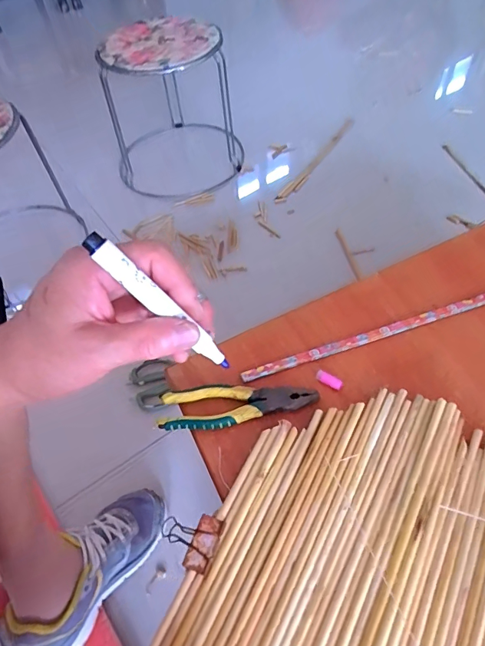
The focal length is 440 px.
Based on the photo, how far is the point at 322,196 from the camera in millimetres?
1085

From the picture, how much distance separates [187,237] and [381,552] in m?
0.840

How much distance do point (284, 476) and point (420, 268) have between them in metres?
0.360

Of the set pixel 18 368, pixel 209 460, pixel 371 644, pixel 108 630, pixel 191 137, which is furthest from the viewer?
pixel 191 137

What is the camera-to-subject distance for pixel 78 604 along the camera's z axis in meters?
0.538

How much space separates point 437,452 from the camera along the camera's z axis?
0.459 m

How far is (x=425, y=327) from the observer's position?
1.883ft

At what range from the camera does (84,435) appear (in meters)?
0.778

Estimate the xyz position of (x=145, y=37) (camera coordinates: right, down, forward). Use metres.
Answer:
(-0.233, -0.687, 1.046)

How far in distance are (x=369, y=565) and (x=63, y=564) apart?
38.0 centimetres

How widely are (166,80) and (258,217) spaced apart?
490 millimetres

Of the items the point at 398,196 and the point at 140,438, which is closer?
the point at 140,438

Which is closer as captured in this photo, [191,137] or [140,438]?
[140,438]

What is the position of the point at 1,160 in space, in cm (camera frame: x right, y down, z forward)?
(-55.1, -37.2, 99.8)

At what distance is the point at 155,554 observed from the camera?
25.35 inches

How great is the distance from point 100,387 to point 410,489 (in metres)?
0.574

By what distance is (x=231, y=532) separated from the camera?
1.415 feet

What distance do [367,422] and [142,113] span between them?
4.010 ft

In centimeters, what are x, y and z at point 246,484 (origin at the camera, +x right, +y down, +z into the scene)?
(0.4, 16.9, 45.6)

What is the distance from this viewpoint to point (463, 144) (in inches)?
47.77

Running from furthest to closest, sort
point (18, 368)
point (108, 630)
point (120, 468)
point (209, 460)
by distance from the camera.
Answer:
point (120, 468)
point (108, 630)
point (209, 460)
point (18, 368)

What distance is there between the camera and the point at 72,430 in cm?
78.4

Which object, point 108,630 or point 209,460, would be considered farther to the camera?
point 108,630
